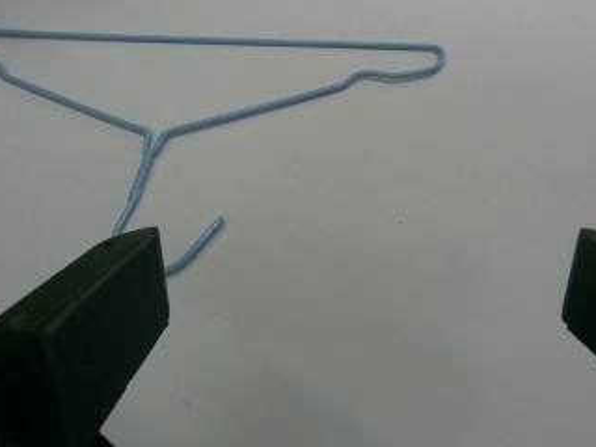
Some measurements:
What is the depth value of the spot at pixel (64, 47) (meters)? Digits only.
0.318
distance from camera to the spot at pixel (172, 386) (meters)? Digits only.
0.188
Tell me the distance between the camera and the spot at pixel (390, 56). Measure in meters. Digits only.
0.304
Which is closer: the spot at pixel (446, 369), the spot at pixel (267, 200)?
spot at pixel (446, 369)
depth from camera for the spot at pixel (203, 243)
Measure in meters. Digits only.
0.225
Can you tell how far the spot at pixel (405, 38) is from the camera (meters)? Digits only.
0.316
